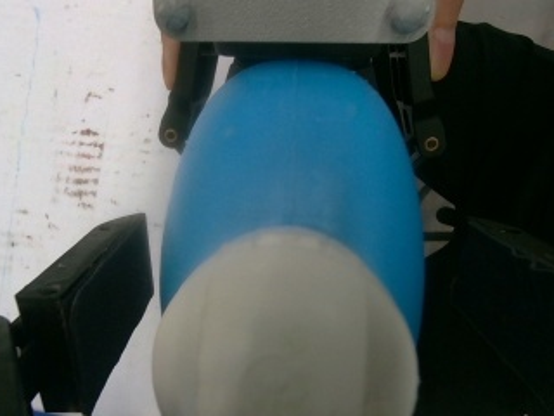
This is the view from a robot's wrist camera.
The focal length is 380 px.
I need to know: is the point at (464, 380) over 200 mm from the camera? yes
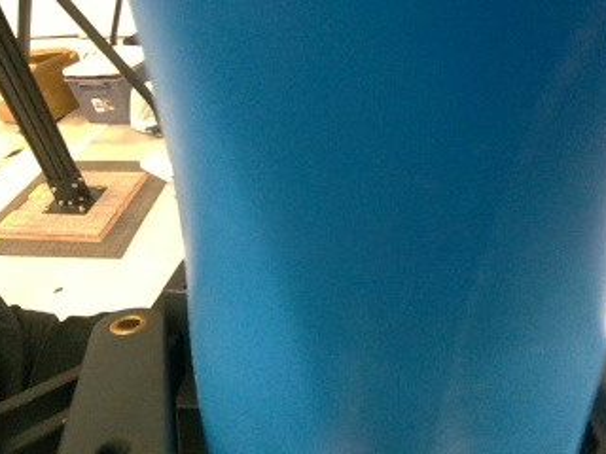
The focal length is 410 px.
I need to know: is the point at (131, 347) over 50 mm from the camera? yes
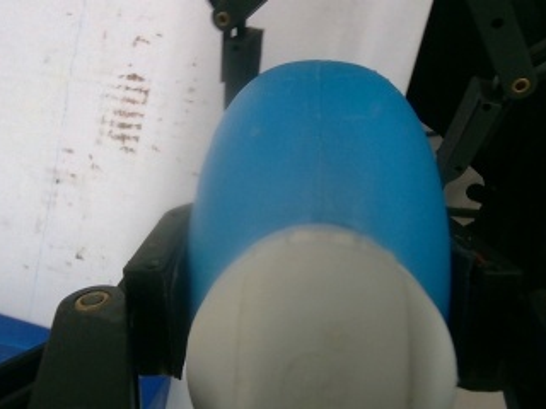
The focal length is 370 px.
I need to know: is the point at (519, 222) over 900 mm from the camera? no
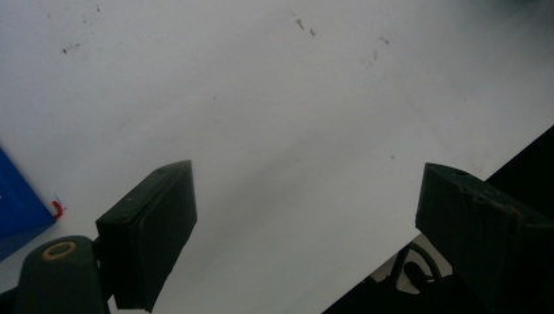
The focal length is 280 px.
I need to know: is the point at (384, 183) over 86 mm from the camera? yes
